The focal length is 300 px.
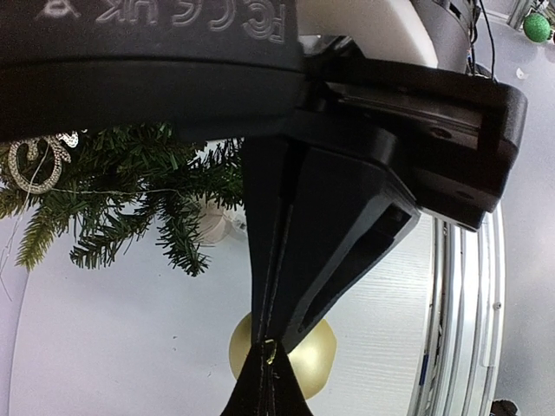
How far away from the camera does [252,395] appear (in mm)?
63

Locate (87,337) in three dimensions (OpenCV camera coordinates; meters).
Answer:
(-0.302, 0.222, 0.390)

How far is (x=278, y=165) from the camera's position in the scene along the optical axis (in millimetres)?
85

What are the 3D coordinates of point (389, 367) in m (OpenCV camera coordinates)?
(0.155, 0.212, 0.321)

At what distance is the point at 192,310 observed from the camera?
0.387 m

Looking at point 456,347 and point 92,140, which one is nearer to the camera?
point 92,140

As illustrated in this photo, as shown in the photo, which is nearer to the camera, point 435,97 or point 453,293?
point 435,97

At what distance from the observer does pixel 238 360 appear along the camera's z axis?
4.83 inches

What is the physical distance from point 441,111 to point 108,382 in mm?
517

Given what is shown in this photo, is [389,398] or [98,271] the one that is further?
[98,271]

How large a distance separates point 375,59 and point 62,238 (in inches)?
23.26

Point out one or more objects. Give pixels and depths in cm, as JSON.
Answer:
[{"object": "gold bauble", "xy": [319, 360], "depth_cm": 11.9}]

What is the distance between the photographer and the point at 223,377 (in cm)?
34.7

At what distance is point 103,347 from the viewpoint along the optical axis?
38.1cm

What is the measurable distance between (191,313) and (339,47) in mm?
391

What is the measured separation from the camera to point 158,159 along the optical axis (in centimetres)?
16.1

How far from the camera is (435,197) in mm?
93

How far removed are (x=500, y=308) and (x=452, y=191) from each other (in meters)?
0.378
